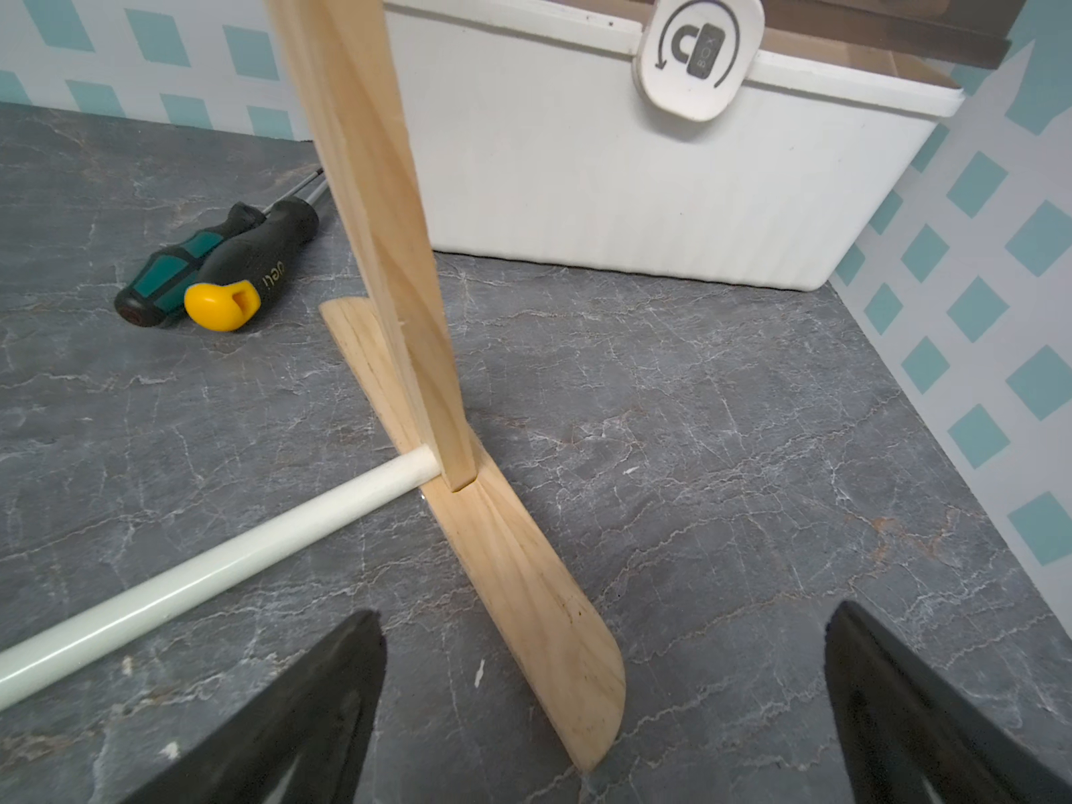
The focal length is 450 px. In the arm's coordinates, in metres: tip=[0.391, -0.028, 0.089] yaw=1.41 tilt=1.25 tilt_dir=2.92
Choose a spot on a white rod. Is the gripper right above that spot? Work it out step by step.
White rod: pixel (173, 592)
Spot straight below the gripper: (562, 719)
Offset right in the image ~ -0.125 m
Offset up in the image ~ 0.024 m
Image right, in the arm's axes = (cos(yaw), sin(yaw)) = (cos(1.41), sin(1.41)) = (0.160, 0.987)
Image up, in the arm's axes = (-sin(yaw), cos(yaw)) = (-0.987, 0.160)
Move = offset right * image right + offset up * image up = -0.125 * (0.160, 0.987) + 0.024 * (-0.987, 0.160) = (-0.044, -0.120) m
Goal = tip + move = (0.391, -0.028) + (-0.044, -0.120) = (0.347, -0.148) m
Distance to move = sqrt((-0.044)**2 + (-0.120)**2) = 0.128 m
Lined up (within 0.02 m)? 0.128 >= 0.02, so no
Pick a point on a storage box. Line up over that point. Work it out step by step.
Storage box: pixel (626, 173)
Spot straight below the gripper: (562, 719)
Offset right in the image ~ 0.014 m
Offset up in the image ~ 0.235 m
Image right, in the arm's axes = (cos(yaw), sin(yaw)) = (cos(1.41), sin(1.41)) = (0.160, 0.987)
Image up, in the arm's axes = (-sin(yaw), cos(yaw)) = (-0.987, 0.160)
Move = offset right * image right + offset up * image up = 0.014 * (0.160, 0.987) + 0.235 * (-0.987, 0.160) = (-0.230, 0.051) m
Goal = tip + move = (0.391, -0.028) + (-0.230, 0.051) = (0.161, 0.023) m
Distance to move = sqrt((-0.230)**2 + 0.051**2) = 0.236 m
Lined up already (within 0.02 m)? 0.236 >= 0.02, so no
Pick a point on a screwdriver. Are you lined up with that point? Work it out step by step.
Screwdriver: pixel (222, 279)
Spot straight below the gripper: (562, 719)
Offset right in the image ~ -0.176 m
Offset up in the image ~ 0.152 m
Image right, in the arm's axes = (cos(yaw), sin(yaw)) = (cos(1.41), sin(1.41)) = (0.160, 0.987)
Image up, in the arm's axes = (-sin(yaw), cos(yaw)) = (-0.987, 0.160)
Move = offset right * image right + offset up * image up = -0.176 * (0.160, 0.987) + 0.152 * (-0.987, 0.160) = (-0.178, -0.149) m
Goal = tip + move = (0.391, -0.028) + (-0.178, -0.149) = (0.213, -0.177) m
Distance to move = sqrt((-0.178)**2 + (-0.149)**2) = 0.232 m
Lined up (within 0.02 m)? 0.232 >= 0.02, so no
